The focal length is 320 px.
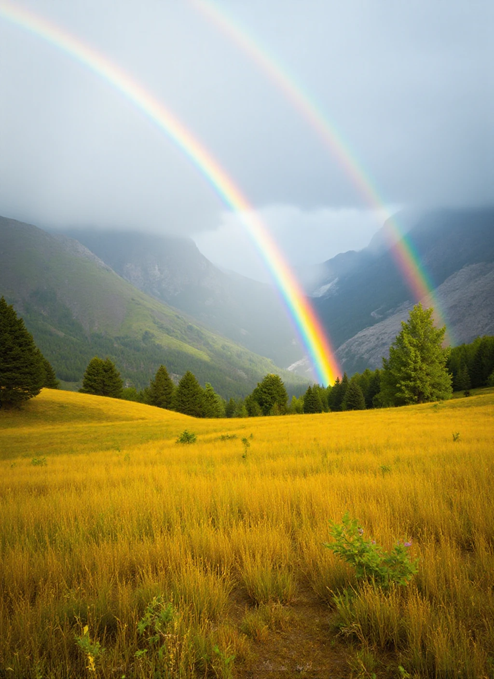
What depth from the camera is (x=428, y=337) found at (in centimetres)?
3794

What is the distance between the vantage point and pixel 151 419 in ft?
132

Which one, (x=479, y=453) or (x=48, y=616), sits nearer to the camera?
(x=48, y=616)

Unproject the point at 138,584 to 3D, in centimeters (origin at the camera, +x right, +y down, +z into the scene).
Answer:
(-121, 273, 355)

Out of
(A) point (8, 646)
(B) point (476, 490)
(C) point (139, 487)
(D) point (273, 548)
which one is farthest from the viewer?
(C) point (139, 487)

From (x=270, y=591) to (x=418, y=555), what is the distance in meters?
1.80

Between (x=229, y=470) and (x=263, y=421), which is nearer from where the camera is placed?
(x=229, y=470)

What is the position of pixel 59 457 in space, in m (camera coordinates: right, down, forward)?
(-8.68, 5.48, 14.74)

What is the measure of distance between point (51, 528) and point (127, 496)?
1.54m

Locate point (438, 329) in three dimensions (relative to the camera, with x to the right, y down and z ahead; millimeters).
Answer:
(23051, -1189, 38281)

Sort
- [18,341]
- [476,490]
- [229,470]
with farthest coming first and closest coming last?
[18,341] > [229,470] > [476,490]

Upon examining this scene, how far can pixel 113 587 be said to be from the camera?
11.5 ft

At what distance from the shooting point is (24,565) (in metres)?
3.63

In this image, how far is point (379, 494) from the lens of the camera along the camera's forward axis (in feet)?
19.0

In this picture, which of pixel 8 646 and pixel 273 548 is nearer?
pixel 8 646

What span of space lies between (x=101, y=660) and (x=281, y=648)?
140 cm

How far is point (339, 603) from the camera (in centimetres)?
299

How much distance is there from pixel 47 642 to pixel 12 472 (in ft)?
35.0

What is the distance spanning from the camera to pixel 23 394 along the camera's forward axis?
38.3 metres

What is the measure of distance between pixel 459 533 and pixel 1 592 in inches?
218

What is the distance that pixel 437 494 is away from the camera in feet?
18.7

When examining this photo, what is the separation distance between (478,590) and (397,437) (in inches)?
448

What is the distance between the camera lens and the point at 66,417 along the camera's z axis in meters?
38.4
